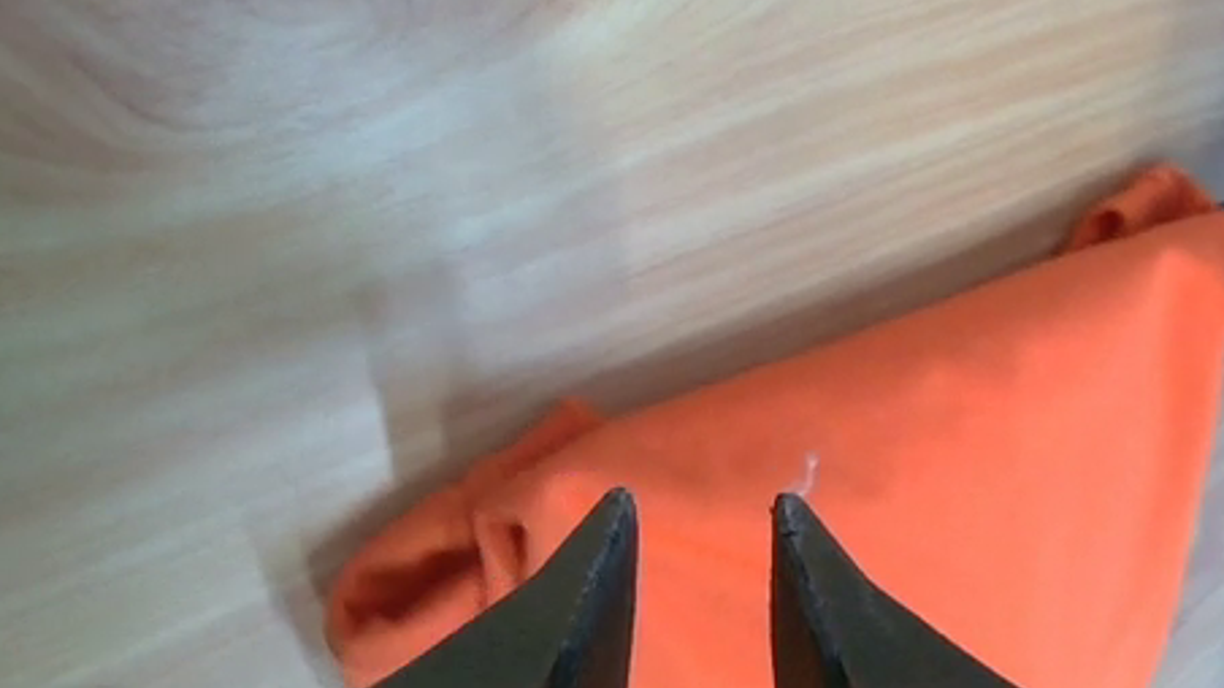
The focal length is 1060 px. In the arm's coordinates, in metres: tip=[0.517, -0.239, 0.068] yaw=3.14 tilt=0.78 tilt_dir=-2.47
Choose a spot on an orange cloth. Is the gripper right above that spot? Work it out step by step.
Orange cloth: pixel (1000, 445)
Spot straight below the gripper: (519, 392)
Gap right in the image ≈ 0.098 m
Gap up in the image ≈ -0.028 m
Image right, in the arm's axes = (cos(yaw), sin(yaw)) = (cos(3.14), sin(3.14)) = (-1.000, 0.002)
Image up, in the arm's axes = (-sin(yaw), cos(yaw)) = (-0.002, -1.000)
Move = gap right * image right + gap up * image up = 0.098 * (-1.000, 0.002) + (-0.028) * (-0.002, -1.000) = (-0.098, 0.028) m
Goal = tip + move = (0.517, -0.239) + (-0.098, 0.028) = (0.419, -0.211) m
Distance to move = sqrt((-0.098)^2 + 0.028^2) = 0.102 m
Lined up (within 0.02 m)? 0.102 >= 0.02, so no
